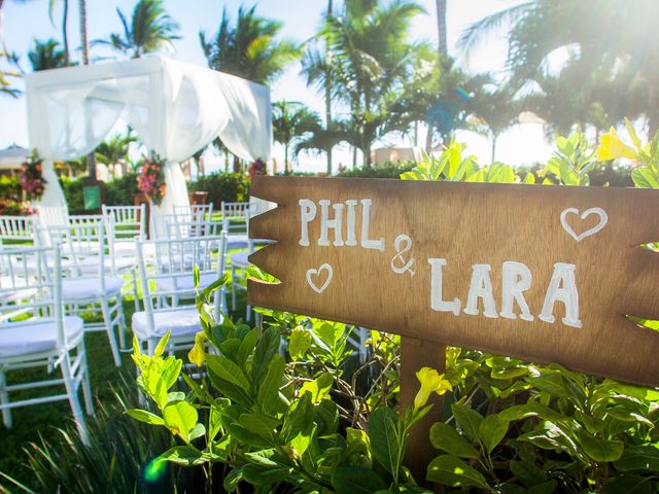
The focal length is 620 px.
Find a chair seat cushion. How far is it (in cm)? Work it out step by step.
Location: (168, 322)
Opposite edges: (132, 325), (198, 321)
Span in the image = sqrt((198 - 132)^2 + (325 - 321)^2) = 66 px
Physical span: about 32.9 cm
Depth = focal length * physical span / span in the image = 620 * 32.9 / 66 = 309.1 cm
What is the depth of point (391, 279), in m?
1.43
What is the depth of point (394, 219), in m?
1.42
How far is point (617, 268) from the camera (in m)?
1.31
